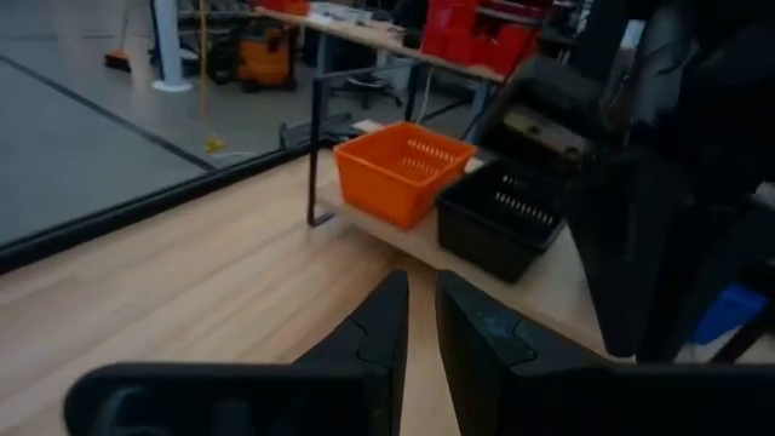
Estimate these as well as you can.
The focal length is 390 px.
Would lining up on the black basket at pixel 486,199 mean heading right? Yes or no?
Answer: Yes
So is the orange basket at pixel 409,155 closer to the fingertips, or the blue basket at pixel 733,313?
Answer: blue basket
Tool tip moves 800 millimetres along its heading. Still short of the black basket at pixel 486,199 afterwards? Yes or no?
Answer: No
